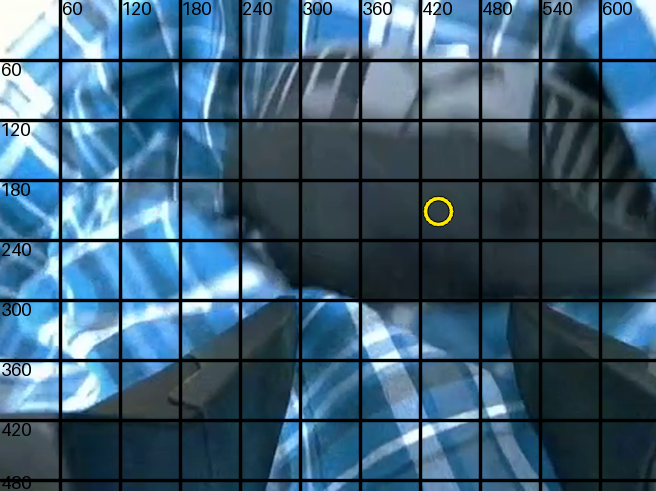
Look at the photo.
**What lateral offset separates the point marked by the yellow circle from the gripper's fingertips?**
Right by 0.8cm

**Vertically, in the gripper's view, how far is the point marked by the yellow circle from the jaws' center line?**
Up by 2.2cm

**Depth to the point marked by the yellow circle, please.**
11.8cm

